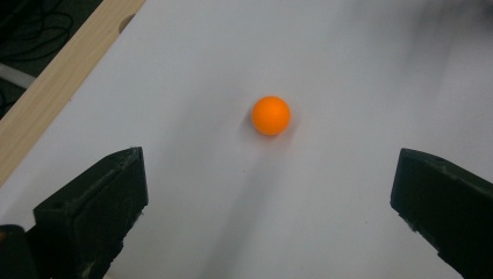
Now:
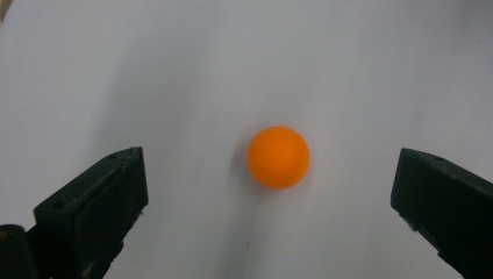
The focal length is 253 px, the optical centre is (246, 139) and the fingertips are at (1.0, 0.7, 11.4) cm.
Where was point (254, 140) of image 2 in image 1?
[255, 105]
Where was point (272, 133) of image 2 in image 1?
[266, 101]
